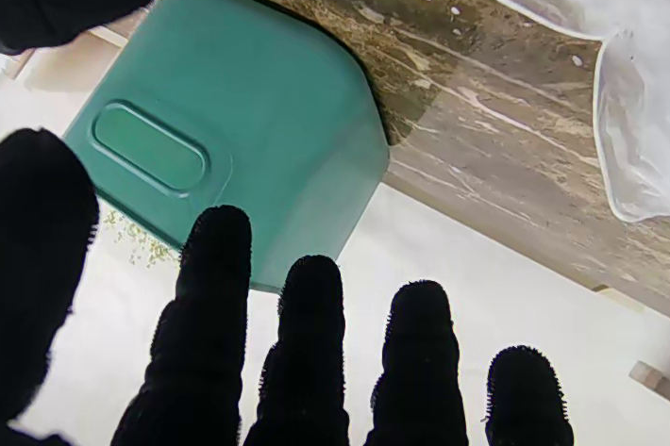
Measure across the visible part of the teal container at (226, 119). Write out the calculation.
Real span: about 14.3 cm
Opposite edges: (168, 243), (314, 28)
Span in the image = sqrt((314 - 168)^2 + (243 - 28)^2) = 260 px
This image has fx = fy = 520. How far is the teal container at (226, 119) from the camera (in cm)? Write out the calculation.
Distance from the camera = focal length * real span / span in the image = 520 * 14.3 / 260 = 28.6 cm
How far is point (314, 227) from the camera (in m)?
0.362
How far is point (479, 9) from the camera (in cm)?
18.9
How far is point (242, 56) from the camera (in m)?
0.287
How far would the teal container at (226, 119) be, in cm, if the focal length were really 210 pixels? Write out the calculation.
Distance from the camera = focal length * real span / span in the image = 210 * 14.3 / 260 = 11.6 cm
